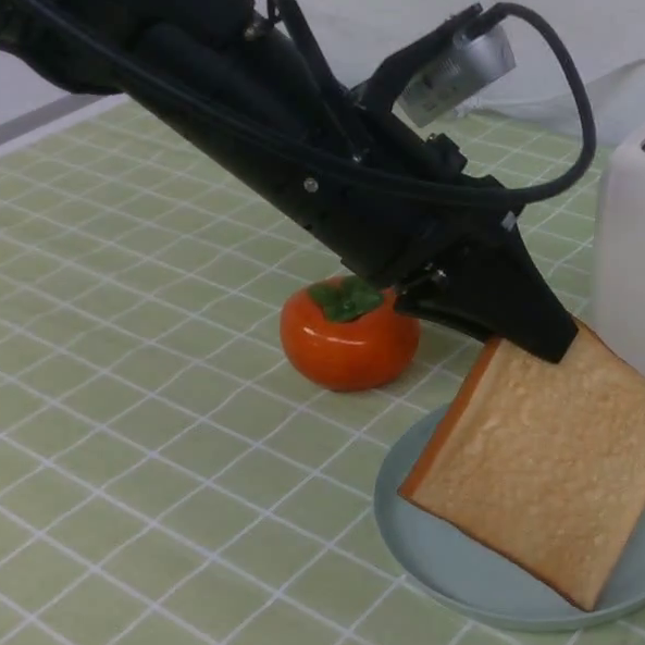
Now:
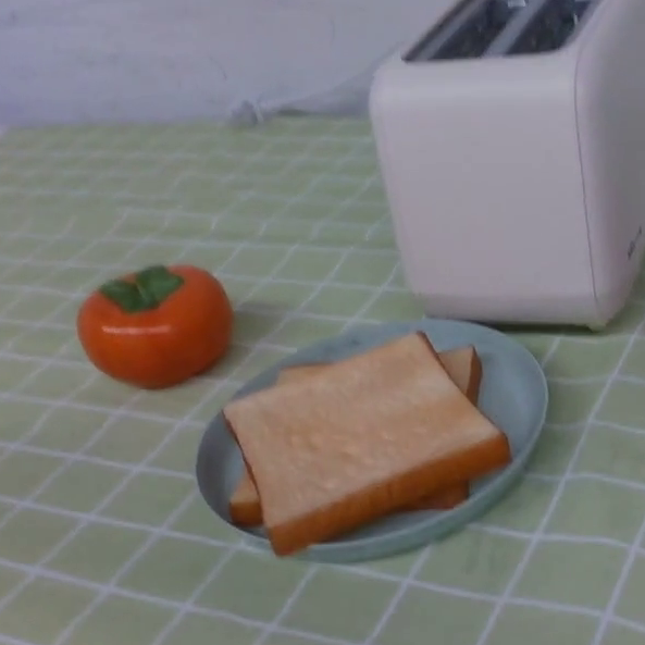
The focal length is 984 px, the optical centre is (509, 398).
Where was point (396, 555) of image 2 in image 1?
[546, 633]
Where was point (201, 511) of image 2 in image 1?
[371, 535]
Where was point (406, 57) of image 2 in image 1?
[643, 144]
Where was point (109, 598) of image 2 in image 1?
[277, 605]
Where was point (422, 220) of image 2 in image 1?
[629, 305]
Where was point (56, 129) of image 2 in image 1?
hidden
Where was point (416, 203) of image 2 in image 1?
[627, 289]
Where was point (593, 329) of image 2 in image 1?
out of view
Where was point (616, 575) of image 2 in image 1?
out of view
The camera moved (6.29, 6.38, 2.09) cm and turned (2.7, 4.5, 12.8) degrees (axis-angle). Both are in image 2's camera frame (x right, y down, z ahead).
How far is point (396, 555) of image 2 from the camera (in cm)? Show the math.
Same point in image 1: (546, 633)
Lens distortion: small
Without the rotation = (546, 633) rotated by (-2.7, -4.5, -12.8) degrees = (526, 676)
Parallax in x = 526 − 396 = 130 px
Pixels from centre = 526 − 509 = 17 px
Depth = (focal length × move right − pixels from centre × move ahead) ÷ parallax = (984 × 6.29 − 17 × 2.09) ÷ 130 = (6189.36 − 35.53) ÷ 130 = 6153.83 ÷ 130 = 47.3 cm
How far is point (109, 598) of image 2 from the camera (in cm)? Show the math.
Same point in image 1: (277, 605)
Lens distortion: small
Without the rotation = (277, 605) rotated by (-2.7, -4.5, -12.8) degrees = (250, 715)
Parallax in x = 250 − 109 = 141 px
Pixels from centre = 250 − 509 = -259 px
Depth = (focal length × move right − pixels from centre × move ahead) ÷ parallax = (984 × 6.29 − (-259) × 2.09) ÷ 141 = (6189.36 − (-541.31)) ÷ 141 = 6730.67 ÷ 141 = 47.7 cm
